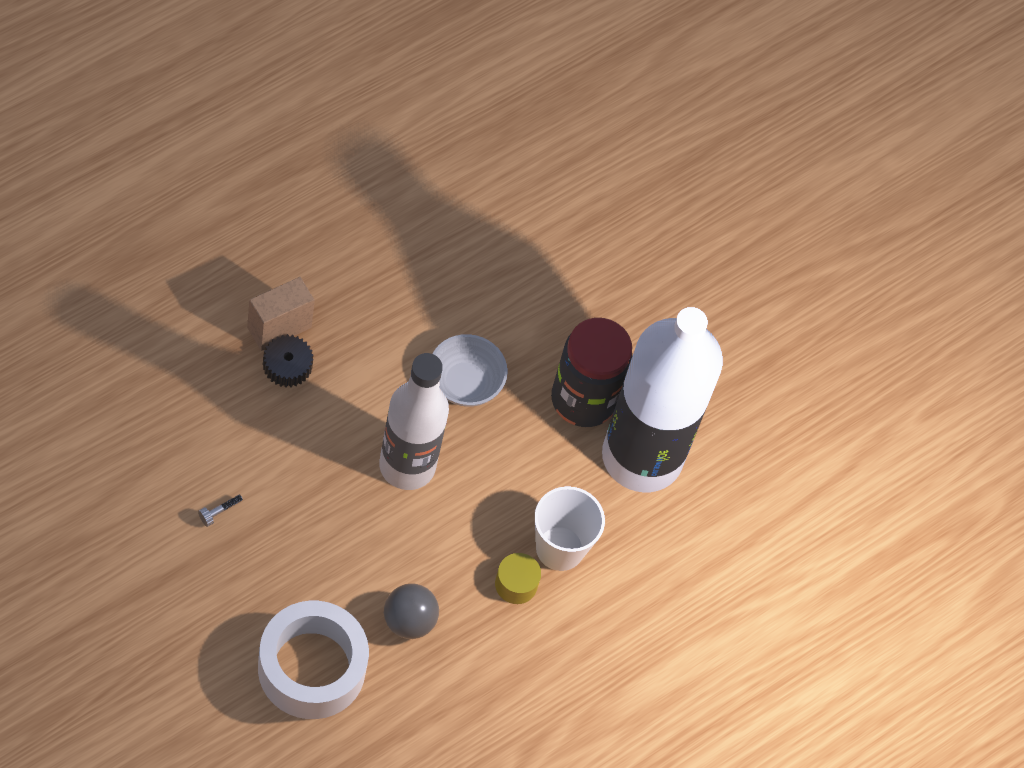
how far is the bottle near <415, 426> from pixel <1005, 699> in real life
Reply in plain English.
The vector from pixel <1005, 699> to the bottle near <415, 426> has a length of 0.68 m.
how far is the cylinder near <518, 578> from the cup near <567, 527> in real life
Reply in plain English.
The vector from the cup near <567, 527> to the cylinder near <518, 578> has a length of 0.09 m.
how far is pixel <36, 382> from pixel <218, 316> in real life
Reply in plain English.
The vector from pixel <218, 316> to pixel <36, 382> has a length of 0.21 m.
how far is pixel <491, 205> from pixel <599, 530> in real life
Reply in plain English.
The vector from pixel <599, 530> to pixel <491, 205> has a length of 0.43 m.
